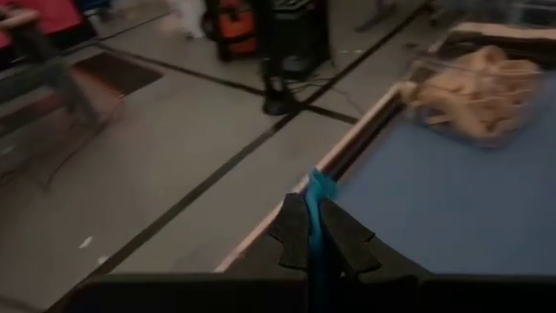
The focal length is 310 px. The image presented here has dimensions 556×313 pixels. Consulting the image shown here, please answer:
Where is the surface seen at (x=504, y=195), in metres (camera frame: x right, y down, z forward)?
(0.248, 0.043, 0.329)

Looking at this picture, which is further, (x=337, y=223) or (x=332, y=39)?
(x=332, y=39)

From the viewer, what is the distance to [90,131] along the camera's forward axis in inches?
93.63

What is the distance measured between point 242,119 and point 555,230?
1.938m

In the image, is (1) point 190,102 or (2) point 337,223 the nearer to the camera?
(2) point 337,223

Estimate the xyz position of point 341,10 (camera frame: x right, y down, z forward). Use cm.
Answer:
(70.2, -162.3, 341.2)

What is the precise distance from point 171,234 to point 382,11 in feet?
9.854

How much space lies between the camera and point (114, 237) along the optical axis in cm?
153.3

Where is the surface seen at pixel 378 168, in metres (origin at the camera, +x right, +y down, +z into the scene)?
(0.130, 0.016, 0.396)

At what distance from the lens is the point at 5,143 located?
242.2cm

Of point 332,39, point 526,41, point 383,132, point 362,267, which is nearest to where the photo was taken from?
point 362,267

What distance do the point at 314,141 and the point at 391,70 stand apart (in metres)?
0.960

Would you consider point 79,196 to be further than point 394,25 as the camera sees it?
No

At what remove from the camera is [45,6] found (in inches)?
141.67

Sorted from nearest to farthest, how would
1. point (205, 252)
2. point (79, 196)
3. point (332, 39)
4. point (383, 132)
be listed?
point (383, 132)
point (205, 252)
point (79, 196)
point (332, 39)

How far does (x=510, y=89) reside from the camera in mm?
411

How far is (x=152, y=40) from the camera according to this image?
3781 mm

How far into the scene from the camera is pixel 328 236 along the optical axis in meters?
0.080

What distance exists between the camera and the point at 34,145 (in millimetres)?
2360

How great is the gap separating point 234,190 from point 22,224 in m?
1.208

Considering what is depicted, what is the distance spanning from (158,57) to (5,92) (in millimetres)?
1575

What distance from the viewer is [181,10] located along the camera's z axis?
10.954 ft

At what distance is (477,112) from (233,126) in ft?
5.832
